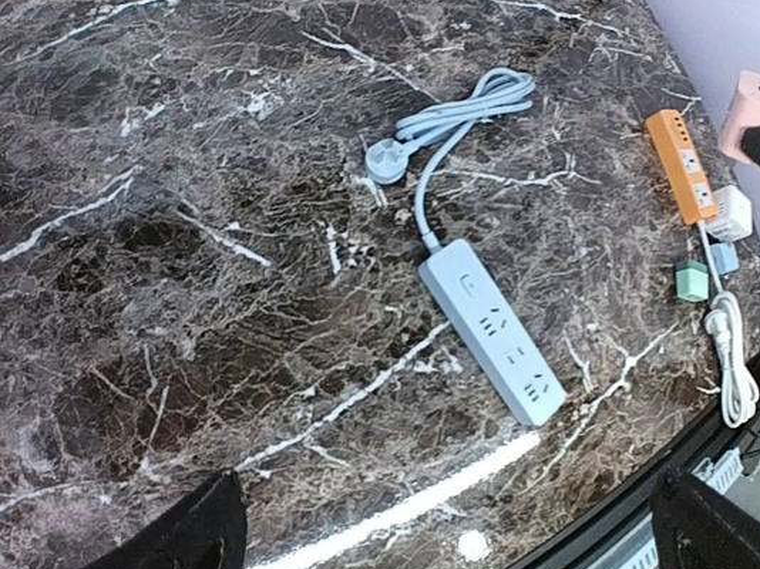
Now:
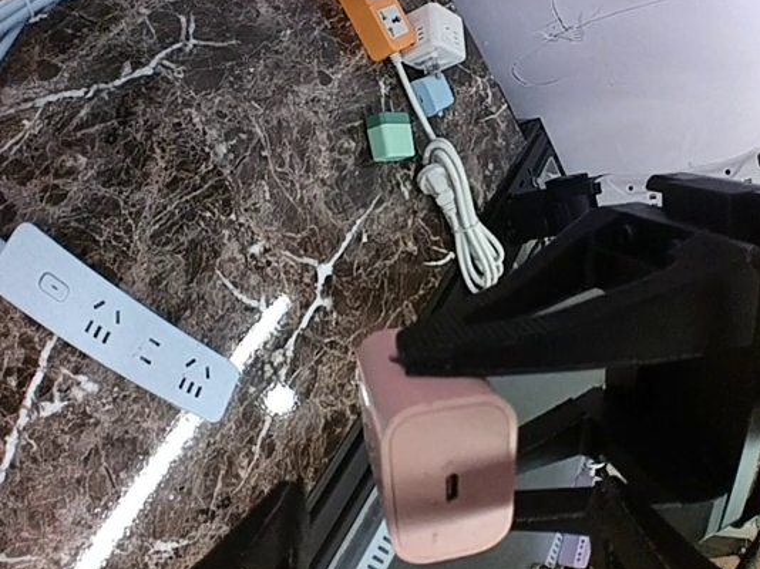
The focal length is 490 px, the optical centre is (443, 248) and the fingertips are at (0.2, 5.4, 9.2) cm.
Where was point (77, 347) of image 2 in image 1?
[461, 336]
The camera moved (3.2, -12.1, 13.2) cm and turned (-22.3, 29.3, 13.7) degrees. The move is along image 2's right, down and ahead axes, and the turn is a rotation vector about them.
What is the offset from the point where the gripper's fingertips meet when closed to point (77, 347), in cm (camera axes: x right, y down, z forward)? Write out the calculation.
Same point in image 1: (461, 336)
Lens distortion: too large to triangulate
Estimated depth ≈ 21.9 cm
Right of the camera ≈ -20.7 cm
Down from the camera ≈ 5.6 cm
Offset = (right, down, depth) - fingertips = (-20.7, 5.6, 21.9) - (0.2, 5.4, 9.2) = (-20.9, 0.2, 12.7) cm
Is that point where the fingertips would close? no
